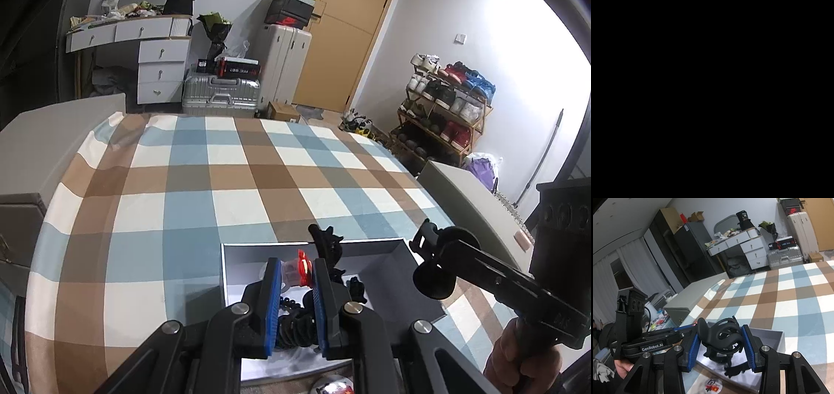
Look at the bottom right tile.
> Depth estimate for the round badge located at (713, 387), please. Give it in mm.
156 mm
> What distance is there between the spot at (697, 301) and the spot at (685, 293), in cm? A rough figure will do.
29 cm
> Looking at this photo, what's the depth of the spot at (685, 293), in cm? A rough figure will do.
78 cm
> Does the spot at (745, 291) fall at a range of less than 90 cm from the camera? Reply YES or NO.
YES
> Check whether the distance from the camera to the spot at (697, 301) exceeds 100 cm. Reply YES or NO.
NO
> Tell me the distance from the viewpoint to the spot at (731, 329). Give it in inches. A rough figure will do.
4 in
